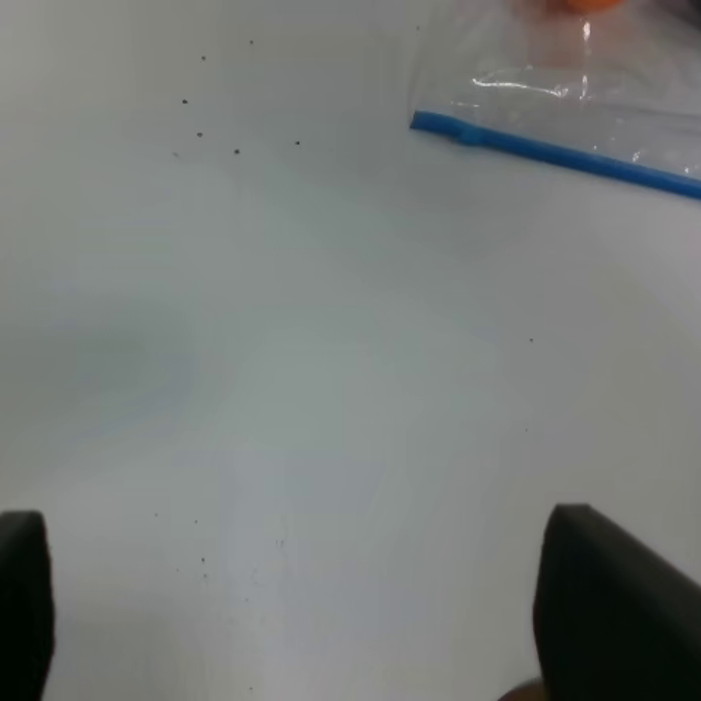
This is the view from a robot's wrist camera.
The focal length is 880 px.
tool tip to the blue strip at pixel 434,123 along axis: 40.9 cm
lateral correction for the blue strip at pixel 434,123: right
